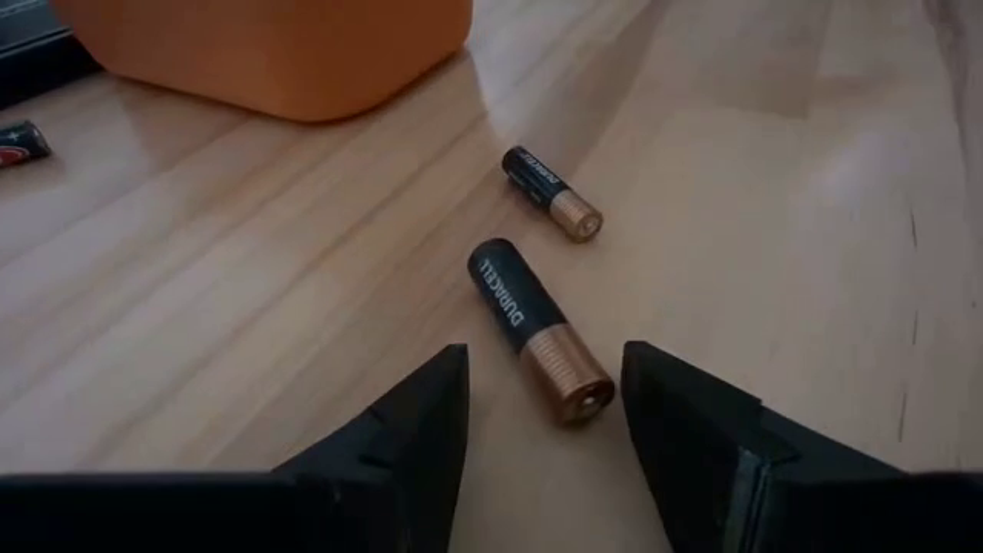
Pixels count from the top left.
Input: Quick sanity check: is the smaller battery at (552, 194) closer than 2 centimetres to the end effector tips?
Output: no
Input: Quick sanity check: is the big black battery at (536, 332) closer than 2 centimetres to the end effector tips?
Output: yes
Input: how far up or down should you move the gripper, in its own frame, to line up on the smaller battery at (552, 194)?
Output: 2.9 centimetres up
